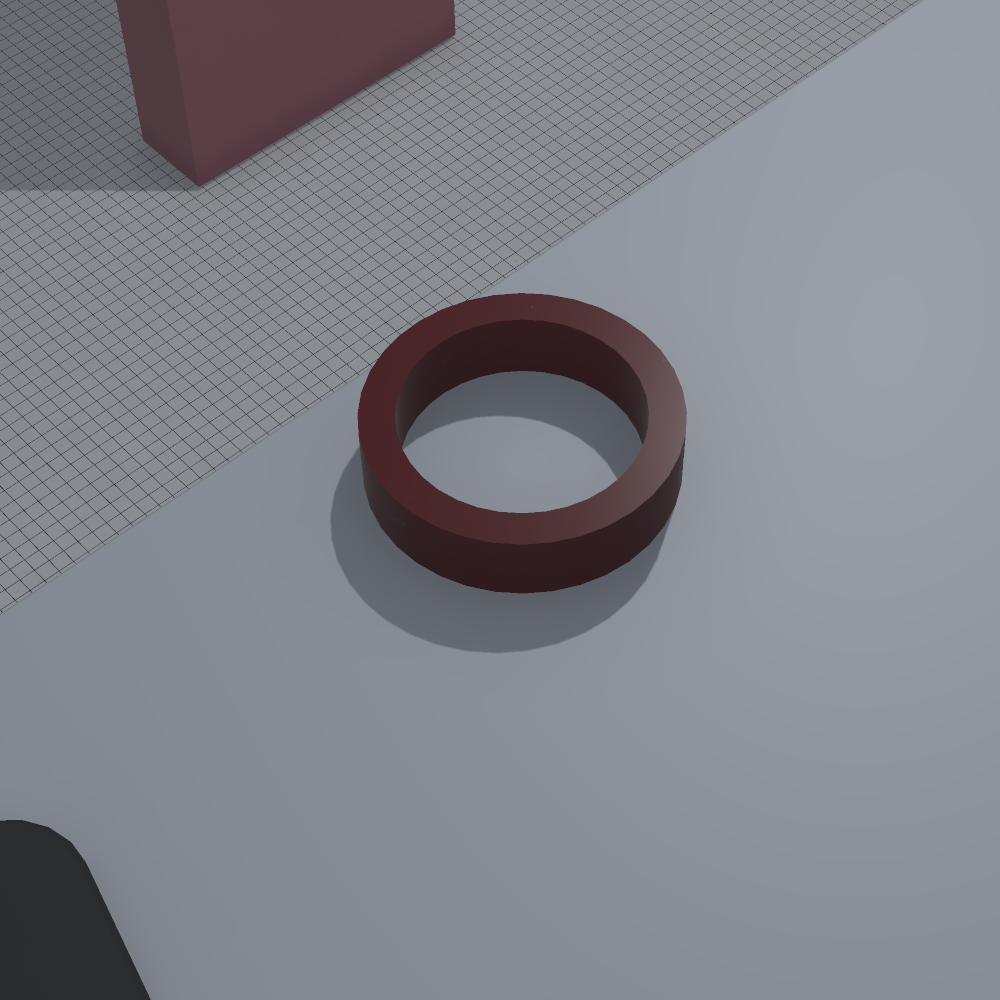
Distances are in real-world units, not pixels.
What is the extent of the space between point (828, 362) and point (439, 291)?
89.5 centimetres

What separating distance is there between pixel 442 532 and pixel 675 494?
75mm

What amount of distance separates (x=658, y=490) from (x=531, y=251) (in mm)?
978

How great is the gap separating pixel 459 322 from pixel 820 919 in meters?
0.216

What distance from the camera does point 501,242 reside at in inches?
62.39

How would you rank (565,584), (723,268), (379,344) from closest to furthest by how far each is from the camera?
(565,584), (723,268), (379,344)

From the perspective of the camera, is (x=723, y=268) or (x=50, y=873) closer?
(x=50, y=873)

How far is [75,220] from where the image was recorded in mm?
1605

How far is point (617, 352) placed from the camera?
0.650 m

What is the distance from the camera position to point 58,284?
156.4 cm

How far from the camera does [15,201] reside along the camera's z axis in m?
1.619

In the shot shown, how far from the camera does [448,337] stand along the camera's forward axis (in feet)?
2.148

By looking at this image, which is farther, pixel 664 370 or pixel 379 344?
pixel 379 344

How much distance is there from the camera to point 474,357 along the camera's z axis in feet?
2.192

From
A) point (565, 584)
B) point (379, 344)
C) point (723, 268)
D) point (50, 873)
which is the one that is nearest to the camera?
point (50, 873)

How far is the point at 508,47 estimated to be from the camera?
172.1 cm

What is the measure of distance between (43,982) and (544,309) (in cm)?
25.5

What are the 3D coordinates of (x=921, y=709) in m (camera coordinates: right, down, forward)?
(0.119, 0.059, 0.597)

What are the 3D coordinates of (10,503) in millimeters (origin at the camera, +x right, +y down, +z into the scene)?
(-332, 2, 1438)

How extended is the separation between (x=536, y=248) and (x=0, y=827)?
1.062 m

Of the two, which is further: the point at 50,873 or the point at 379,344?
the point at 379,344

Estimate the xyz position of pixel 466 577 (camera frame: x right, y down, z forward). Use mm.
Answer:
(-10, 23, 623)

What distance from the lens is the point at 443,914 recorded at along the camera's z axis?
560mm
